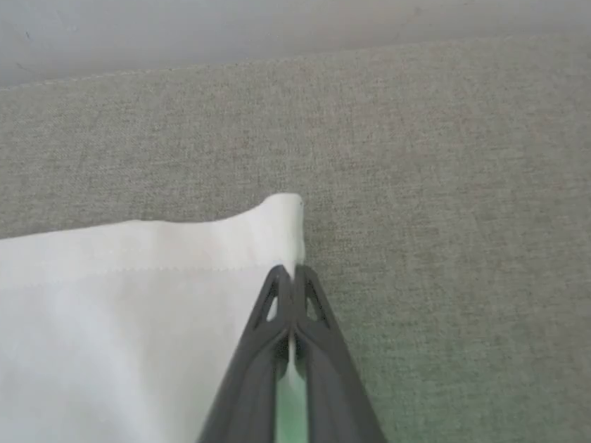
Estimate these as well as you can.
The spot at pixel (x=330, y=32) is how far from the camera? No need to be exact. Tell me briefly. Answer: From where the picture was taken, the spot at pixel (x=330, y=32) is about 10 inches away.
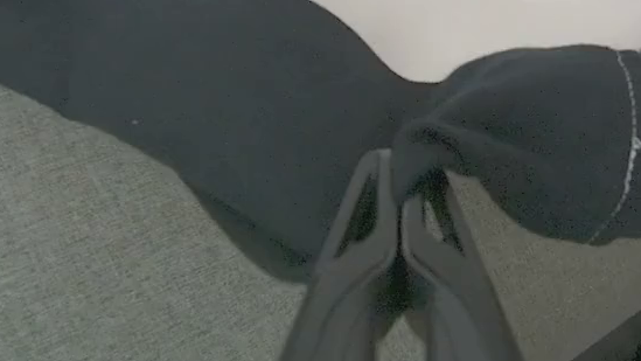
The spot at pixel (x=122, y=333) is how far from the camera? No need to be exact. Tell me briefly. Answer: From where the picture was taken, the spot at pixel (x=122, y=333) is about 8 inches away.
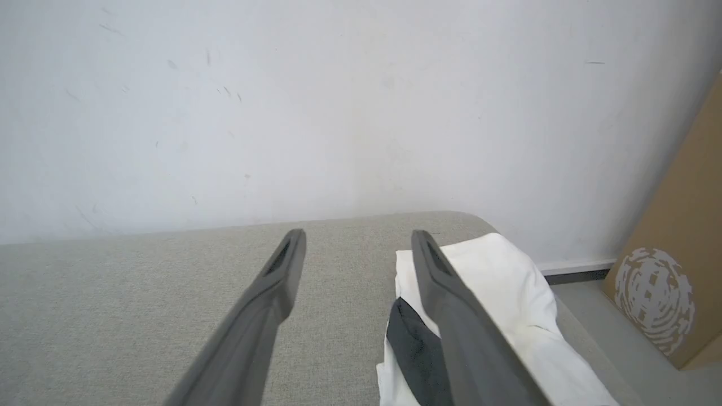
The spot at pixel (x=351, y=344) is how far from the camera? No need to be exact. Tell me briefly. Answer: From where the picture was taken, the spot at pixel (x=351, y=344) is about 11 inches away.
